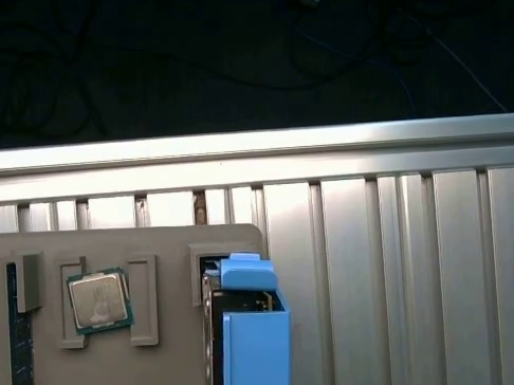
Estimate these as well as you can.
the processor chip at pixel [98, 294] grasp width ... 37 mm.
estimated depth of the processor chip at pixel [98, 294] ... 266 mm.
